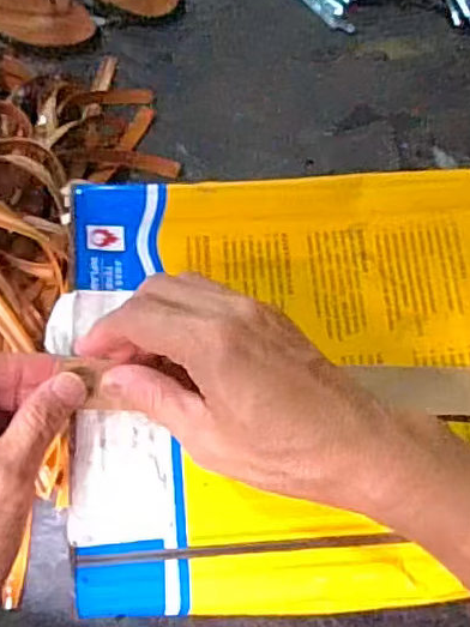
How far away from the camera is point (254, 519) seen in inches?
13.32

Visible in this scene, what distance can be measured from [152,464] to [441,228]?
209mm

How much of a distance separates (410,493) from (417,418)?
0.036 meters

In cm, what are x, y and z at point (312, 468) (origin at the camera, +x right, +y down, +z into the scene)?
(3.1, 6.3, 28.4)

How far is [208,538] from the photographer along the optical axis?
0.332 meters

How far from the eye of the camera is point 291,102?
76.0 cm

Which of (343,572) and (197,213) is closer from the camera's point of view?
(343,572)

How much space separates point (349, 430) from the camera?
0.934ft

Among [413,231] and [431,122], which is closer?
[413,231]

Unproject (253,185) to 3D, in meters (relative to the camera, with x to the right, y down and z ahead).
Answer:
(0.011, -0.075, 0.398)

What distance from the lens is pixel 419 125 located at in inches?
30.03

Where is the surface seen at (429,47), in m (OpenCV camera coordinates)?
(0.222, -0.305, 0.785)

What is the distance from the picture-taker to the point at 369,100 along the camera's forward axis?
76.6 centimetres

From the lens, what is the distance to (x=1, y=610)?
1.670 feet

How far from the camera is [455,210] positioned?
39.9cm

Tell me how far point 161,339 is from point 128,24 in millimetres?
598

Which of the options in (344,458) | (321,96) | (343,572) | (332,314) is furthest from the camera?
(321,96)

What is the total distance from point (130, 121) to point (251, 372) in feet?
1.612

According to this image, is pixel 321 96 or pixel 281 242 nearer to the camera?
pixel 281 242

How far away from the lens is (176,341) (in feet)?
0.964

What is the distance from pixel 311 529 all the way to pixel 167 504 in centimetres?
7.1

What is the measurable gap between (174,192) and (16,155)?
249 mm

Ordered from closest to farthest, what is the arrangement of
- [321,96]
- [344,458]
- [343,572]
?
[344,458], [343,572], [321,96]
